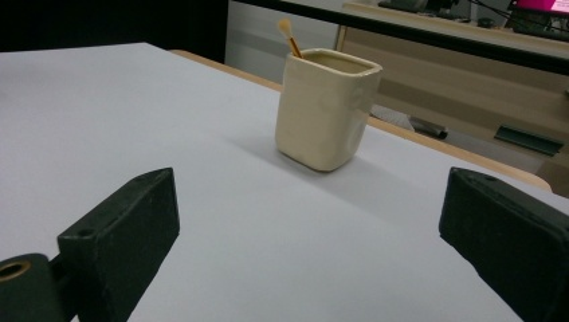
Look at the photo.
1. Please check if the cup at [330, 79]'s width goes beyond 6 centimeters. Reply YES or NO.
YES
